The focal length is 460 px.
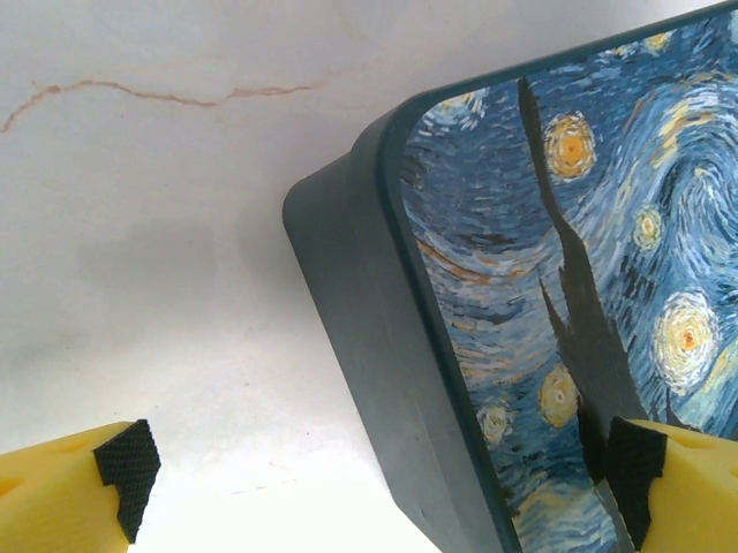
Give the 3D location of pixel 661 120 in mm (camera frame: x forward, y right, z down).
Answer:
(96, 62, -33)

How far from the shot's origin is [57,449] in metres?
0.08

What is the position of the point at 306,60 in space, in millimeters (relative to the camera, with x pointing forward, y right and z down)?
(138, -19, -66)

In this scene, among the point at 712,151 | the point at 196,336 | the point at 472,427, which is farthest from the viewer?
the point at 196,336

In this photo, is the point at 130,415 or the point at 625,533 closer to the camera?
the point at 625,533

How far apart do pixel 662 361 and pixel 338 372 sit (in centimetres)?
8.9

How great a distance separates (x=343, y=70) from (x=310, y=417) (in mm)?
110

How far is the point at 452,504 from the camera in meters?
0.10

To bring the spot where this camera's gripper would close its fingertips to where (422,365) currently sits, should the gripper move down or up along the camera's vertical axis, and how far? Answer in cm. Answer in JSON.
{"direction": "up", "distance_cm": 1.9}

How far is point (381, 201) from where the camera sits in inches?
2.82

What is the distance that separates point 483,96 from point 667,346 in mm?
70

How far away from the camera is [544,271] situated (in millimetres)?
84

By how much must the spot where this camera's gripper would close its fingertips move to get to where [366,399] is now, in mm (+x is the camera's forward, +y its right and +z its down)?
(36, -3, 1)

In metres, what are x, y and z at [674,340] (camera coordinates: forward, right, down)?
(0.101, 0.068, 0.015)

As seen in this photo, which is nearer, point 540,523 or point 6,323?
point 540,523

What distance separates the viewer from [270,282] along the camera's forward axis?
0.14 metres

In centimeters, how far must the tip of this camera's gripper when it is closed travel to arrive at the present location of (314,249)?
5.1

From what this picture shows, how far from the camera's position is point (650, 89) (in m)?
0.09

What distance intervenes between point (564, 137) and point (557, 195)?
11 millimetres

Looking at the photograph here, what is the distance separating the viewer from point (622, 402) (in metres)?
0.09

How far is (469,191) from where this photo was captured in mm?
77

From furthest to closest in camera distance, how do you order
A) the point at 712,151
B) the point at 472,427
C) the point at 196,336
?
the point at 196,336
the point at 712,151
the point at 472,427

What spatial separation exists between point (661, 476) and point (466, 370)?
3.8 cm

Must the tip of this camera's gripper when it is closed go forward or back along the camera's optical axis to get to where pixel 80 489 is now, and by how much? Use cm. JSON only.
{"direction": "back", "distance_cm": 2.1}

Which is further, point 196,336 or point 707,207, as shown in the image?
point 196,336

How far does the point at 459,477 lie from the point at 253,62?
12.2 centimetres

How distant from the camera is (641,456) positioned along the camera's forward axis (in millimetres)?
82
